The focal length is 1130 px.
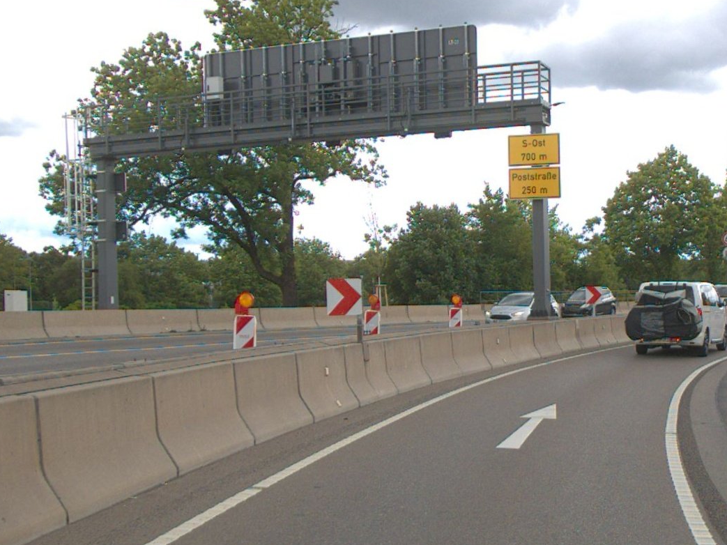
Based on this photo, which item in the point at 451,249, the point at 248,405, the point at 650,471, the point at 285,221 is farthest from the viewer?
the point at 451,249

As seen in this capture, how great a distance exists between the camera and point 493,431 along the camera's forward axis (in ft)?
42.5

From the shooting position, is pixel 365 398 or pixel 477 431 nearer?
pixel 477 431

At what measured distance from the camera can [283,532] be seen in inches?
293

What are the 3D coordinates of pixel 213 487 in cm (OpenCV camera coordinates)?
(-119, 164, 917)

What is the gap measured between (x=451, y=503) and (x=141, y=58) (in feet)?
152

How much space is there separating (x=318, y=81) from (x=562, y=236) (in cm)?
4648

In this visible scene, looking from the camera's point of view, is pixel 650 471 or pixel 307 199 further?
pixel 307 199

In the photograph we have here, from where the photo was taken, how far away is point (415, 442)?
12.0 m

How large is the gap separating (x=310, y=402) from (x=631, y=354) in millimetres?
16543

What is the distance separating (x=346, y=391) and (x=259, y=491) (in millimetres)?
6244

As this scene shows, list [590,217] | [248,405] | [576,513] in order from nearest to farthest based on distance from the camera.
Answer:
[576,513] → [248,405] → [590,217]

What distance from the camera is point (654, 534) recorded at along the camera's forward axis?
7.47m

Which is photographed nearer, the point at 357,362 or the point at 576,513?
the point at 576,513

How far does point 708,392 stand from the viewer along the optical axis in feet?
60.2

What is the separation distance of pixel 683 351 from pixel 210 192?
28.0m

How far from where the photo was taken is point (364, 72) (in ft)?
110

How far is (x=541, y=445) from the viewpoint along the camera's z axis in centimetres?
1184

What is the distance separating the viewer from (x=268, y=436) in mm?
11713

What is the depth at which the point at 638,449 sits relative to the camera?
1148 centimetres

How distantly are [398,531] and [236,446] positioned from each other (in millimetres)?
3591

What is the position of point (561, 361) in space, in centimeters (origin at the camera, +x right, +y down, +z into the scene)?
(454, 194, 2550)

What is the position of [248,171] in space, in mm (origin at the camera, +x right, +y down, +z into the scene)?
(-5233, -4433, 52933)
